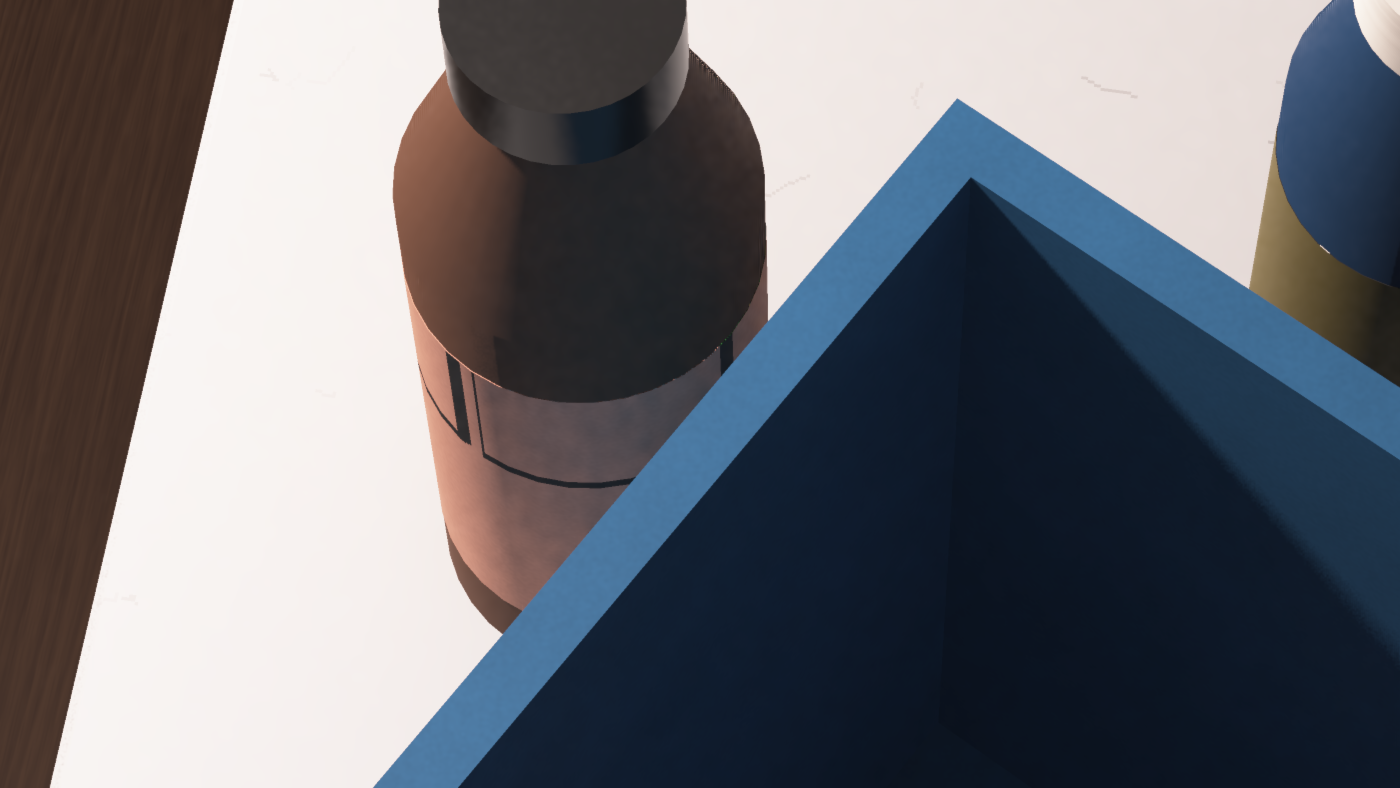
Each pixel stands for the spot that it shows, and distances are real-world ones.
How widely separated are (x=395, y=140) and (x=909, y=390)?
185 mm

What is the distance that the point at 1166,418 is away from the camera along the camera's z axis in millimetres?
589

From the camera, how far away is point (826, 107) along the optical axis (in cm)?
77.1

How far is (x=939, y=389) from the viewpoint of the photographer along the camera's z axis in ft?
2.022

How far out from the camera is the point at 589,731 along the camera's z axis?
1.880 ft

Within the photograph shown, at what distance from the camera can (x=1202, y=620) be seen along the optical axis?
2.066 ft

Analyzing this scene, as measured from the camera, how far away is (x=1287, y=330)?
564 millimetres

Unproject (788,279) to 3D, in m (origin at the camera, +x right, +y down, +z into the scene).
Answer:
(0.013, -0.017, 0.759)

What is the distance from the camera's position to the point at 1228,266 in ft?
2.487

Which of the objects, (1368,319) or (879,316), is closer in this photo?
(879,316)

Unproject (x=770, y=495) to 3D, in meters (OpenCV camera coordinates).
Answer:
(0.008, 0.012, 0.580)

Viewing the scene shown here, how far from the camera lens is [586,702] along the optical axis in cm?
56.5

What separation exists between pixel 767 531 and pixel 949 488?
6.6 cm

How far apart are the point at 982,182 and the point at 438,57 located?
0.715 feet

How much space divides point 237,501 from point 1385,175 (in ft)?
0.622

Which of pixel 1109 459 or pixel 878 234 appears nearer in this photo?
pixel 878 234

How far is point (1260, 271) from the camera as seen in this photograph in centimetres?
70.1

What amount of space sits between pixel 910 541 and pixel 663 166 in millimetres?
63

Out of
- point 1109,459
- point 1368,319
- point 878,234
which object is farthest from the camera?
point 1368,319

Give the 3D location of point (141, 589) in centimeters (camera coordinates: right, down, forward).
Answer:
(-8.2, 2.9, 73.9)

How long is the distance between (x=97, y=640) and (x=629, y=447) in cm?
11.0

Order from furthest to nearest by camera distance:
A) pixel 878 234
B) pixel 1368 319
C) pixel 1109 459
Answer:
1. pixel 1368 319
2. pixel 1109 459
3. pixel 878 234
